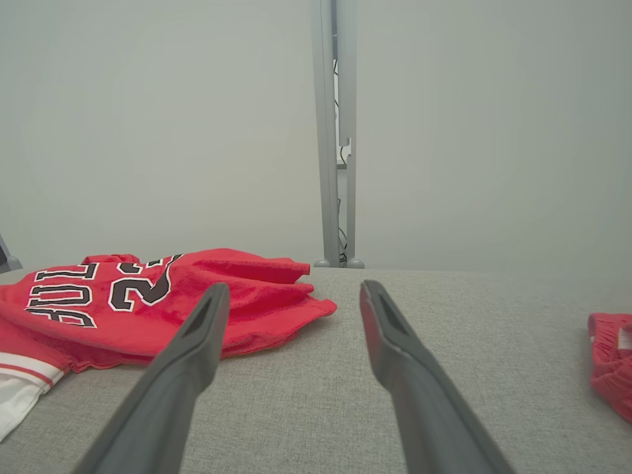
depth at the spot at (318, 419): 8.3 inches
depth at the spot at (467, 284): 15.4 inches
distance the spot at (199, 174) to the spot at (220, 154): 2.7 inches
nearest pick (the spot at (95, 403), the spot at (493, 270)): the spot at (95, 403)
